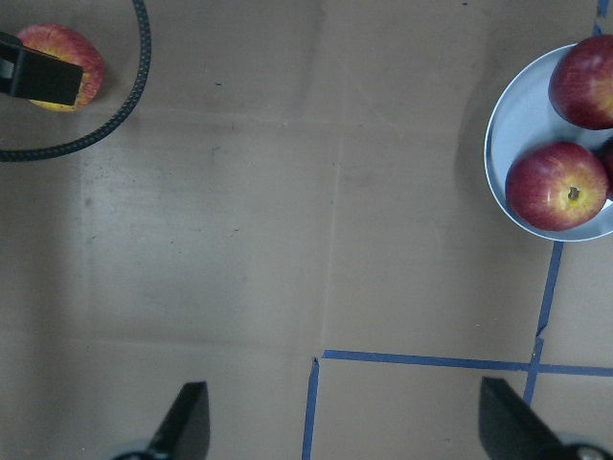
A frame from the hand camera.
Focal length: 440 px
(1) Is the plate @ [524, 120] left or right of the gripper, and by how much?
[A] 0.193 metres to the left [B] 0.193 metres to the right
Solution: B
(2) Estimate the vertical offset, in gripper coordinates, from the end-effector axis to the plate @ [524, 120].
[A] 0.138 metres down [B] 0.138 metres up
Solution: B
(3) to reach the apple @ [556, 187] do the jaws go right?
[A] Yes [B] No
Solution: A
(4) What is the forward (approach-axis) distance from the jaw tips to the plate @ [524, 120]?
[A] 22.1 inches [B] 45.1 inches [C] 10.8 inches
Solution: C
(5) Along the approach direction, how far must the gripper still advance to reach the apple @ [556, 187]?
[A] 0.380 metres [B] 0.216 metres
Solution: B
